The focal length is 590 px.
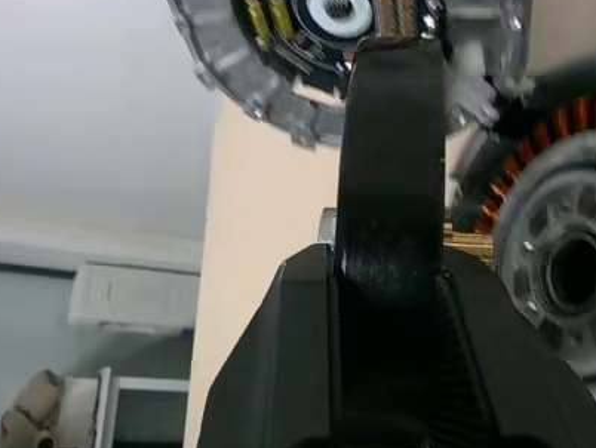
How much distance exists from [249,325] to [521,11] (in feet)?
0.321

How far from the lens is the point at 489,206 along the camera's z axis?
15.5 centimetres

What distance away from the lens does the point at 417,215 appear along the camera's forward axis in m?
0.078

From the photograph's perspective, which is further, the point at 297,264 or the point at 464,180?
the point at 464,180

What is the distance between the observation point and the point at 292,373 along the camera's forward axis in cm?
6.3

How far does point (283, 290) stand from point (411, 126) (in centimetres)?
2.9

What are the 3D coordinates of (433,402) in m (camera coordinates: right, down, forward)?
(0.017, 0.023, 0.076)

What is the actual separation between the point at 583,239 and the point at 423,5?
0.064 metres

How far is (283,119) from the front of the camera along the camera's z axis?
0.542ft

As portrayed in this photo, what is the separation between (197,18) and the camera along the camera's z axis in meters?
0.146

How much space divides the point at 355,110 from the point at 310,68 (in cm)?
7.6

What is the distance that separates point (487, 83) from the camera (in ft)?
0.466

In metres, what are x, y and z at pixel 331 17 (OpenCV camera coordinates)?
(0.008, -0.052, 0.145)

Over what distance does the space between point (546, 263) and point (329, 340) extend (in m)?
0.086

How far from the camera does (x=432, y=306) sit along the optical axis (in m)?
0.077

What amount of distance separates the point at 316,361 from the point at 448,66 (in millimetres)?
101

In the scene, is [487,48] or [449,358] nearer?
[449,358]

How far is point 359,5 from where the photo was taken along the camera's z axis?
141mm

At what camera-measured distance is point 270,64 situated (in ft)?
0.510

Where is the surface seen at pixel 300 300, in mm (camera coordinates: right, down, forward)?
(0, 9, 71)

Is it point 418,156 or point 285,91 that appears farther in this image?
point 285,91
